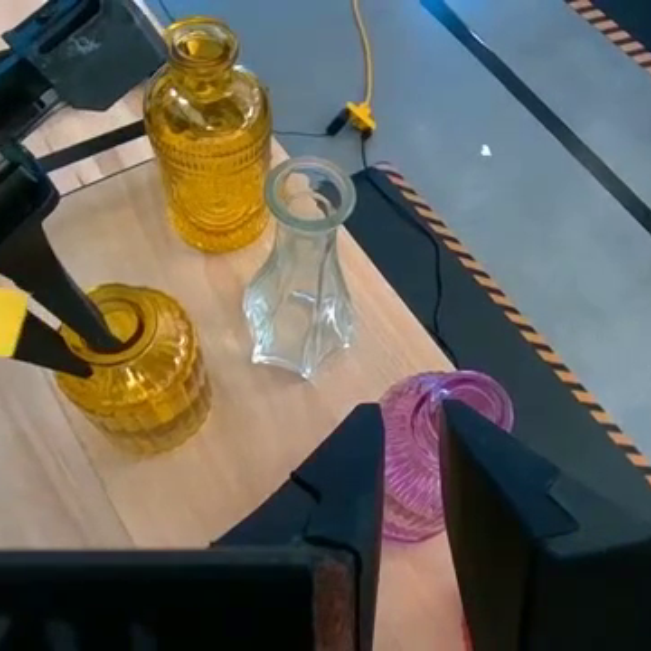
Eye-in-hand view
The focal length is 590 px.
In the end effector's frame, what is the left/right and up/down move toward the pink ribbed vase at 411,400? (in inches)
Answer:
right: 0.4 in, down: 1.9 in
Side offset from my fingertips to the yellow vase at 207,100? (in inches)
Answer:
left: 3.2 in
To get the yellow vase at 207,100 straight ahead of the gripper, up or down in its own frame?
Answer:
up
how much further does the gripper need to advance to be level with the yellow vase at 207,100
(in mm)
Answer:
200 mm
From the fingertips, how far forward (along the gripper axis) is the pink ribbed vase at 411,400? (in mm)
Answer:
102 mm
